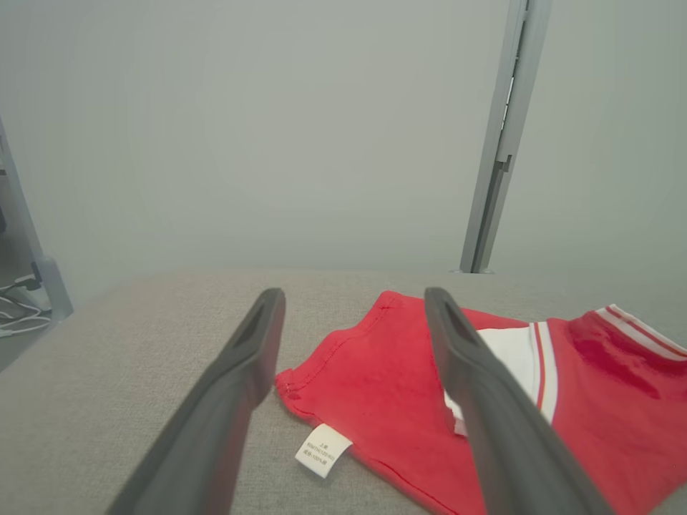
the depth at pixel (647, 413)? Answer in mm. 244 millimetres
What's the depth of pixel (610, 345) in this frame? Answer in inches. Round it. 11 inches
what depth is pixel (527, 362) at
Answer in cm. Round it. 29 centimetres
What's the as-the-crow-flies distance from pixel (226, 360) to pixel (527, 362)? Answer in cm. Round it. 29 centimetres
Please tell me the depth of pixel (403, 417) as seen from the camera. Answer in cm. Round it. 25 centimetres
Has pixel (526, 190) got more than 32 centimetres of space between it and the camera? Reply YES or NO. YES
